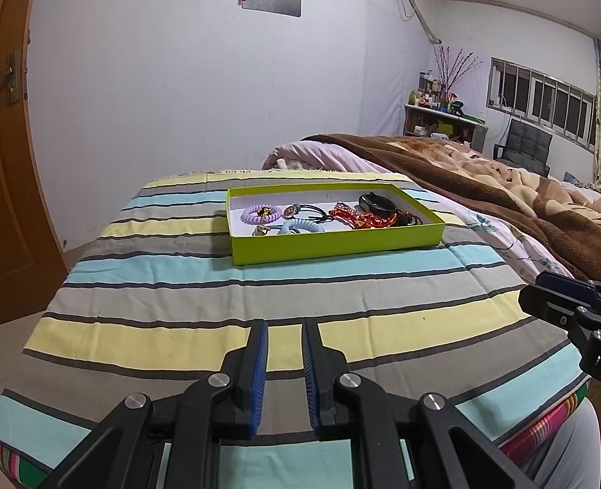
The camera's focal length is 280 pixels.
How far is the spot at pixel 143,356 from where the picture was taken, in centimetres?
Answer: That's 17.8 centimetres.
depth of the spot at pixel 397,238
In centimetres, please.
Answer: 32.4 centimetres from the camera.
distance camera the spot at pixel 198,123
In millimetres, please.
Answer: Depth: 1224 millimetres.
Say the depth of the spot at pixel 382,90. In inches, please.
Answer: I'd estimate 76.9 inches.
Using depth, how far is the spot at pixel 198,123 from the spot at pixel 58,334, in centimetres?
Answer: About 129.2 centimetres.
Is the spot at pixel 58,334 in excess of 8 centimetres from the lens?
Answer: yes
